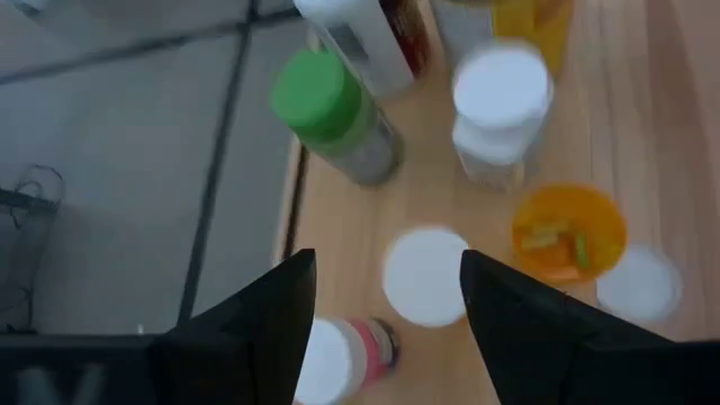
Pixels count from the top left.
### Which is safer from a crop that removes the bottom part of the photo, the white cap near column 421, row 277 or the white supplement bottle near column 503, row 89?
the white supplement bottle

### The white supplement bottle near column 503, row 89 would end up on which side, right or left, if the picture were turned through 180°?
left

